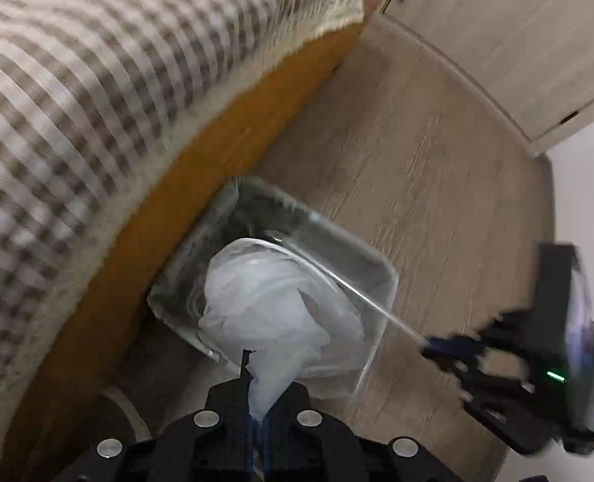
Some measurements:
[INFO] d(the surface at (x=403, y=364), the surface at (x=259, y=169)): 479 millimeters
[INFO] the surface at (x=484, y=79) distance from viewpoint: 937 millimeters
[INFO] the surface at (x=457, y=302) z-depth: 652 millimeters
